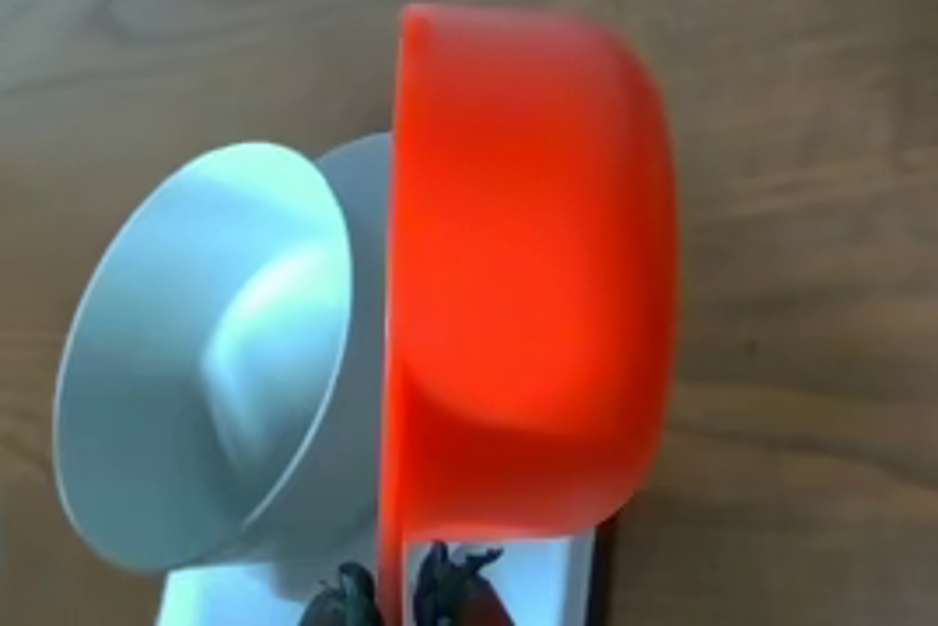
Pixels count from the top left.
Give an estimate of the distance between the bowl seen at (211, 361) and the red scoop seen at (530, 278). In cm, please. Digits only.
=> 27.7
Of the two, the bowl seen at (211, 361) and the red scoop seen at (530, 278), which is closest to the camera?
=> red scoop
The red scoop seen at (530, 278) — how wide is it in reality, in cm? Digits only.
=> 2.4
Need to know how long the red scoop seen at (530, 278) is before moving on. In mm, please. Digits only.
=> 47
